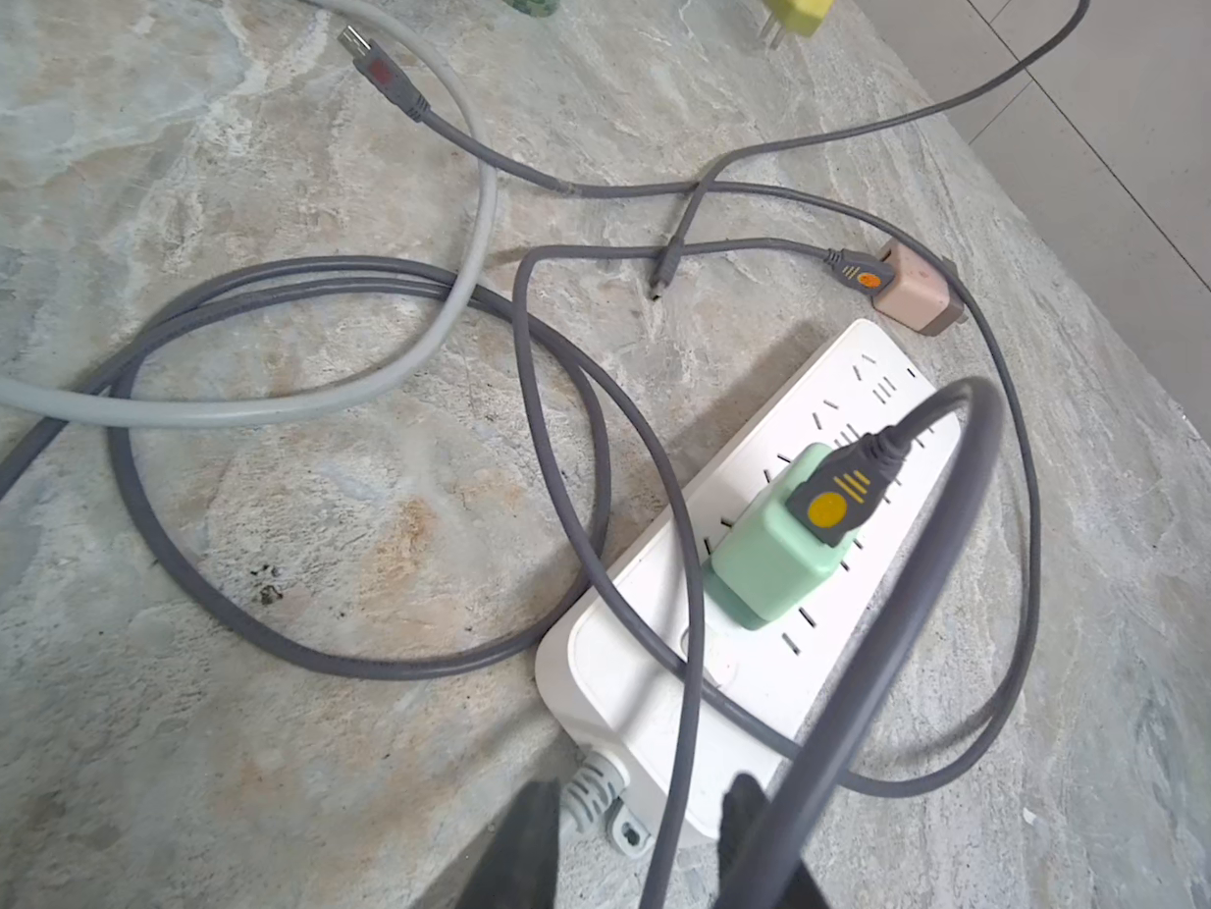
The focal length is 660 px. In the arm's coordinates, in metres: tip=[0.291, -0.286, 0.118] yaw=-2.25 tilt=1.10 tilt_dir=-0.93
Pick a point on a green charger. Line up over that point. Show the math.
Green charger: pixel (767, 552)
Going straight down, the gripper lands at: (641, 798)
Gap right in the image ≈ 0.059 m
Gap up in the image ≈ 0.062 m
Image right, in the arm's axes = (cos(yaw), sin(yaw)) = (cos(-2.25), sin(-2.25)) = (-0.628, -0.778)
Image up, in the arm's axes = (-sin(yaw), cos(yaw)) = (0.778, -0.628)
Move = gap right * image right + gap up * image up = 0.059 * (-0.628, -0.778) + 0.062 * (0.778, -0.628) = (0.011, -0.085) m
Target = tip + move = (0.291, -0.286) + (0.011, -0.085) = (0.302, -0.371) m
Length of the move = sqrt(0.011^2 + (-0.085)^2) = 0.086 m
Lined up before moving (within 0.02 m)? 0.086 >= 0.02, so no
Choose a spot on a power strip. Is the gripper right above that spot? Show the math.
Power strip: pixel (612, 674)
Going straight down, the gripper lands at: (641, 798)
Gap right in the image ≈ 0.027 m (as if seen from straight overhead; perspective puts the point's pixel left of the landing spot)
Gap up in the image ≈ 0.035 m
Image right, in the arm's axes = (cos(yaw), sin(yaw)) = (cos(-2.25), sin(-2.25)) = (-0.628, -0.778)
Image up, in the arm's axes = (-sin(yaw), cos(yaw)) = (0.778, -0.628)
Move = gap right * image right + gap up * image up = 0.027 * (-0.628, -0.778) + 0.035 * (0.778, -0.628) = (0.010, -0.043) m
Target = tip + move = (0.291, -0.286) + (0.010, -0.043) = (0.301, -0.329) m
Length of the move = sqrt(0.010^2 + (-0.043)^2) = 0.044 m
Lined up (within 0.02 m)? 0.044 >= 0.02, so no
